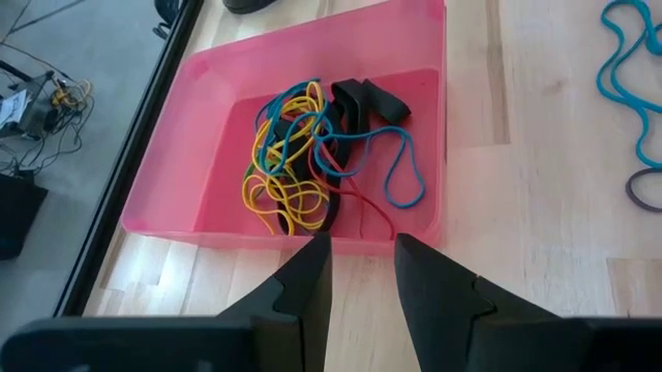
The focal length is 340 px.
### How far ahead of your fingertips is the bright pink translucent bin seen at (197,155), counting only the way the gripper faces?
The bright pink translucent bin seen at (197,155) is 23.4 centimetres ahead.

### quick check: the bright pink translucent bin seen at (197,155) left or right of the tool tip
Left!

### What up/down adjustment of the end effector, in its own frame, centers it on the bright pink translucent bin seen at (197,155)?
In the gripper's own frame, the vertical correction needed to align with the bright pink translucent bin seen at (197,155) is 2.9 centimetres down.

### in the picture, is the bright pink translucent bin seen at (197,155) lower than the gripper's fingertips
No.

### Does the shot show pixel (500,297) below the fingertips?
Yes.

